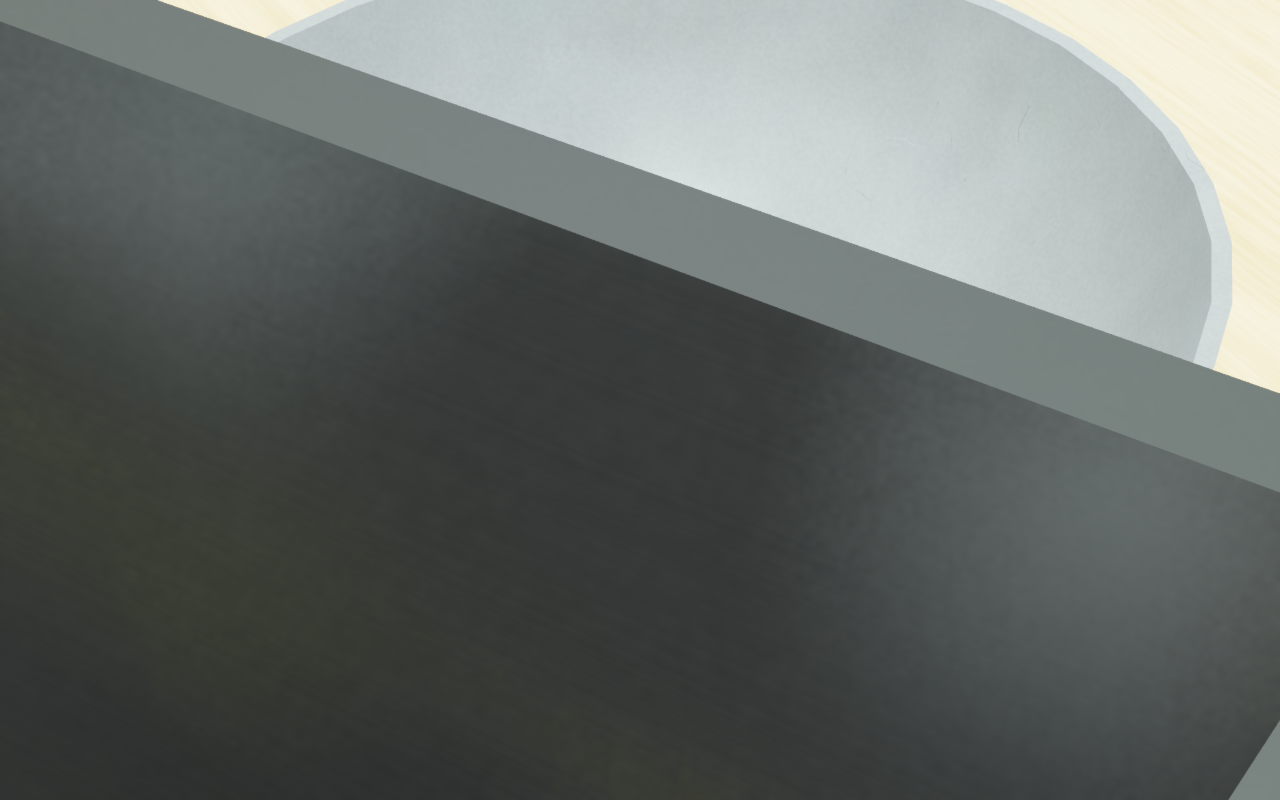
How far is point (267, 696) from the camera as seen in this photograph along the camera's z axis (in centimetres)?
26.9

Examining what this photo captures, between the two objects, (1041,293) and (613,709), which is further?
(1041,293)

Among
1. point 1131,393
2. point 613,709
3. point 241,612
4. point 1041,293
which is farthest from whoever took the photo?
point 1041,293

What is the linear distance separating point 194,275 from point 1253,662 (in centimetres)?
10.0

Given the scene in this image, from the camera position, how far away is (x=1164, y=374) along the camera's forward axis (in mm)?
187

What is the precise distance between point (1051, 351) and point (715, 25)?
29.0cm

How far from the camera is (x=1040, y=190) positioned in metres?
0.444

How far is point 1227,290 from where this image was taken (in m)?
0.388

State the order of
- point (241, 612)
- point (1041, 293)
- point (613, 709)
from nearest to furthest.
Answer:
point (613, 709)
point (241, 612)
point (1041, 293)

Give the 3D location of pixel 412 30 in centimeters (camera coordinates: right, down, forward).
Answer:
(-4.0, -6.5, 46.4)

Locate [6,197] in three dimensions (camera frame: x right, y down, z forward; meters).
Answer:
(-0.058, -0.019, 0.245)

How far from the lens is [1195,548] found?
0.184 meters

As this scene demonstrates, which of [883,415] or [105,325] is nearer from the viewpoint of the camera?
[883,415]

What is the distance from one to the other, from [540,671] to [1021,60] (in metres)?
0.236

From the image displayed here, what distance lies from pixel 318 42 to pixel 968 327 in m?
0.280

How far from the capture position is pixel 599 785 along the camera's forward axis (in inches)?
9.58

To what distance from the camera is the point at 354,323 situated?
0.738 ft

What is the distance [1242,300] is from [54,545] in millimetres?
259

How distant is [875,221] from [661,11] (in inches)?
2.14

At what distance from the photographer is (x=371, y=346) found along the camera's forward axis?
22.5cm

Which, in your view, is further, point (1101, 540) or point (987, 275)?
point (987, 275)

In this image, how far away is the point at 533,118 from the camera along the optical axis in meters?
0.473

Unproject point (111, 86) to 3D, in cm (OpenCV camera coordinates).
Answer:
(-4.5, -2.7, 22.6)
